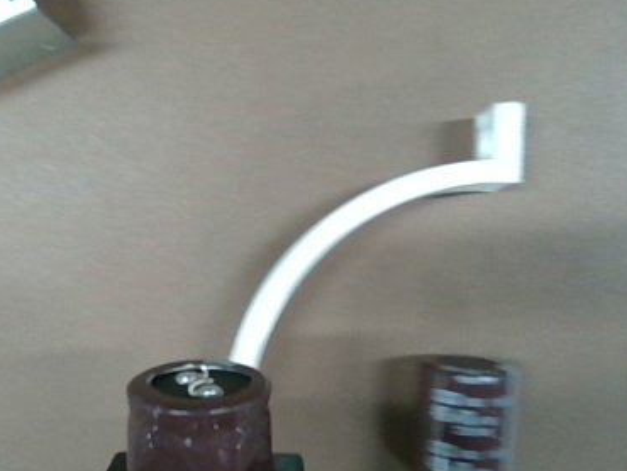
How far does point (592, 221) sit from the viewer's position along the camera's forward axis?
0.770 feet

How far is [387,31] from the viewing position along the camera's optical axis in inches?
9.03

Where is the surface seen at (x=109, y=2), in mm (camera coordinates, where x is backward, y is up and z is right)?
(-223, 80, -71)

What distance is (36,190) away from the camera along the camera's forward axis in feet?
0.73

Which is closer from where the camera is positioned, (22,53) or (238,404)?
(238,404)

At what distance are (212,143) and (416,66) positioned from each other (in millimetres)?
74

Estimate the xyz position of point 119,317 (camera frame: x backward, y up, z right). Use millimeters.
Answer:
(-226, -29, -69)

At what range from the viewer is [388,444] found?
0.23 meters

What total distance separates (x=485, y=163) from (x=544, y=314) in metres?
0.06

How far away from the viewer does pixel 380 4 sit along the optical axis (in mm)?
229

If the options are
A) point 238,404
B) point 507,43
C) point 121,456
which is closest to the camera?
point 238,404

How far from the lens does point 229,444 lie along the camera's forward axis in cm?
12.3

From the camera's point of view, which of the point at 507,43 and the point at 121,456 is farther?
the point at 507,43

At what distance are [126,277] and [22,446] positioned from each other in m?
0.07

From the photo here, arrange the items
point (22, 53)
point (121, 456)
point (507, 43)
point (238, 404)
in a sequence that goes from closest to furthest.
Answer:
point (238, 404), point (121, 456), point (22, 53), point (507, 43)

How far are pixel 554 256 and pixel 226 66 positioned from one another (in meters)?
0.13

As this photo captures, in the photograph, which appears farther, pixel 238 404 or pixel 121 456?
pixel 121 456

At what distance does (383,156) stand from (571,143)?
64 millimetres

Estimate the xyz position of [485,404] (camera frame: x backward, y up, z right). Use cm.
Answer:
(-20.4, -5.2, 5.2)

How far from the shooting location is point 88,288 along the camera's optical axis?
0.23m

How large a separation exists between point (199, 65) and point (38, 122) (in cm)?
6.0

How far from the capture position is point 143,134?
0.23 meters

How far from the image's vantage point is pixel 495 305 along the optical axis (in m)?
0.23
